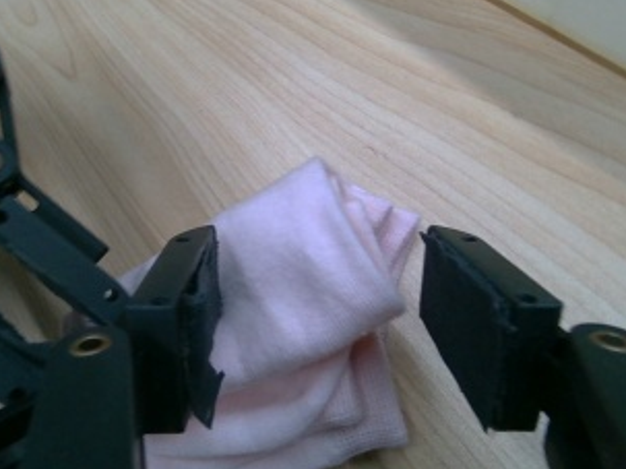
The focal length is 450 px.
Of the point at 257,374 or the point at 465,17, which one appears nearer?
the point at 257,374

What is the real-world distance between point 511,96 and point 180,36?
0.436ft

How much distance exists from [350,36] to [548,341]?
0.489ft

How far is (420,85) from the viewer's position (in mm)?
165

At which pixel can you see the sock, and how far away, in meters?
[300, 261], 0.096 meters

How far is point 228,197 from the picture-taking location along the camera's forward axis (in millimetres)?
145

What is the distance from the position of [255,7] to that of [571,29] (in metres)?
0.123

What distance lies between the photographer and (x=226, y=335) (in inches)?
3.50

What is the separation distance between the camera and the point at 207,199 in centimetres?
14.5

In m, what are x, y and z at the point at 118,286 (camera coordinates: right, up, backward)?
(-0.041, -0.011, -0.093)

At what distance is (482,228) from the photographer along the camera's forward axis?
0.446ft

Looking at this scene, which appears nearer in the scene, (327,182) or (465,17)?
(327,182)

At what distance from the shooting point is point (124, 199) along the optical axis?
146mm

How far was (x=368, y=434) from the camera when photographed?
0.348ft

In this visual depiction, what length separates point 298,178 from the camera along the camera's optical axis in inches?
3.78

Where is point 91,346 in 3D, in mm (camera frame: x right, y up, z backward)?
(-32, -16, -62)

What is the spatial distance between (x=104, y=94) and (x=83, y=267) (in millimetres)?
108

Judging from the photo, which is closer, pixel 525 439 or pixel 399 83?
pixel 525 439
